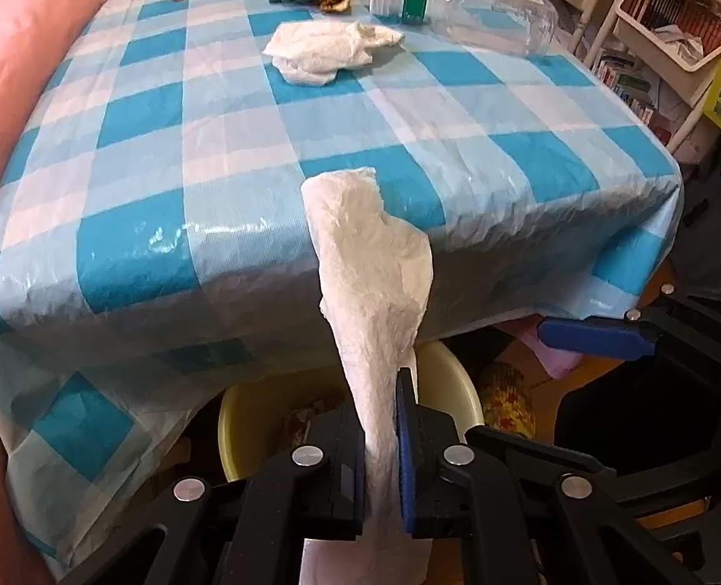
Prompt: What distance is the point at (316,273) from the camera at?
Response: roughly 169 mm

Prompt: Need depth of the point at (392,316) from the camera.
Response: roughly 115 mm

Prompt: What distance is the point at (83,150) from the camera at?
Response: roughly 171 mm

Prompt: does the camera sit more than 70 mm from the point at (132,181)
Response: yes

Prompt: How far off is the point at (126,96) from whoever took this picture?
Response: roughly 199 mm

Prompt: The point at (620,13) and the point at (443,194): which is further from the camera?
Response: the point at (620,13)

